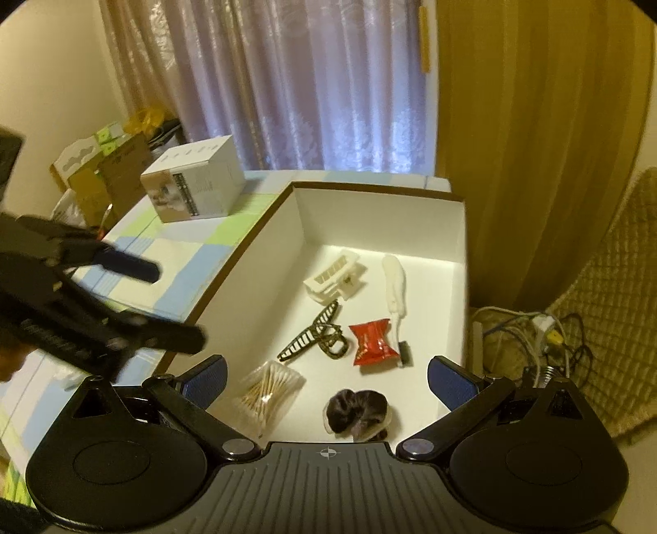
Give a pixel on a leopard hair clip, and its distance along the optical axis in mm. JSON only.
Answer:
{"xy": [316, 339], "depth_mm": 374}

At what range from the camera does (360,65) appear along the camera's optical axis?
113.5 centimetres

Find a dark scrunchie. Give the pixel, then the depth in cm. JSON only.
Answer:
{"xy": [357, 415], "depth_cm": 27.6}

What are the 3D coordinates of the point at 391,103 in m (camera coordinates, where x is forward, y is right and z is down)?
(1.242, 0.300, -0.846)

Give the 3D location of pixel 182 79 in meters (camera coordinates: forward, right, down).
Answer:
(1.304, -0.818, -1.156)

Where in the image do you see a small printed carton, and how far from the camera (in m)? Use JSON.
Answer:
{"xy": [193, 189], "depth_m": 0.559}

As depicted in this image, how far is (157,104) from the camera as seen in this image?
1.47 m

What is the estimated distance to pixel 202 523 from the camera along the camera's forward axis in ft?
0.11

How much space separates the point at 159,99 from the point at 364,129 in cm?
129.0

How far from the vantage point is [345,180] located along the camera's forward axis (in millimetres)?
637

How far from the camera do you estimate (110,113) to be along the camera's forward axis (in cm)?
146.0

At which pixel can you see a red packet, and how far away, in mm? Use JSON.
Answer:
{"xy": [374, 343], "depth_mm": 335}

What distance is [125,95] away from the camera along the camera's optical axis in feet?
4.66

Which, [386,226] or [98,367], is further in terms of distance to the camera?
[386,226]

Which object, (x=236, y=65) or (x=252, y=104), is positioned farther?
(x=252, y=104)

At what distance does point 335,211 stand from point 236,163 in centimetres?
32.4

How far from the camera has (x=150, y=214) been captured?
67.7cm

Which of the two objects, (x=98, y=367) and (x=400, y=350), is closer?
(x=98, y=367)

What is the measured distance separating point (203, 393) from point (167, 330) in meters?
0.06

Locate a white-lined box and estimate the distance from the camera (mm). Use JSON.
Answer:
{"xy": [370, 222], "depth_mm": 436}

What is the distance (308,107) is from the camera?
1380mm

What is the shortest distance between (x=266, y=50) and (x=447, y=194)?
137.1cm
